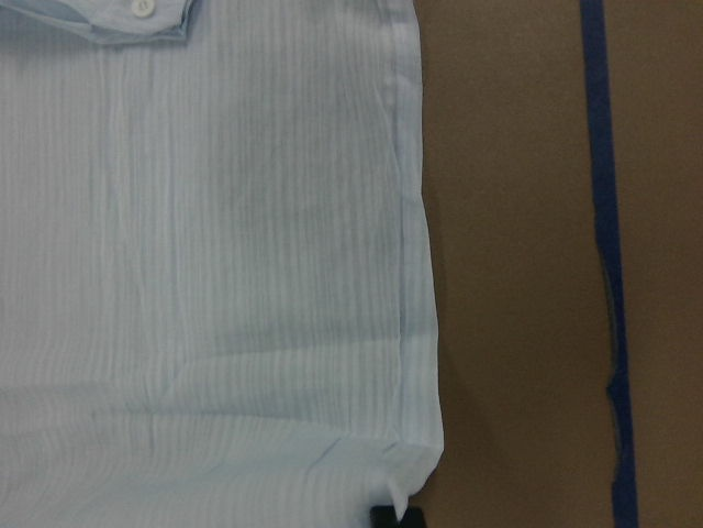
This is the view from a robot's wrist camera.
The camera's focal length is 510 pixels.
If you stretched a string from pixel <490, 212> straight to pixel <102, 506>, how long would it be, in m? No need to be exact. 0.22 metres
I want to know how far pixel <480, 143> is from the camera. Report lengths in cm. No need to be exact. It's about 23 centimetres away.
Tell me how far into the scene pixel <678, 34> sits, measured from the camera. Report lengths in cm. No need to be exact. Close to 22 centimetres.
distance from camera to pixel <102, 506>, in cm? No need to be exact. I'd say 23 centimetres.
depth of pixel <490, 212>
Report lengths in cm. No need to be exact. Roughly 23 centimetres from the viewpoint.
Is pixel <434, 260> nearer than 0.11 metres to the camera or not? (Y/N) N.
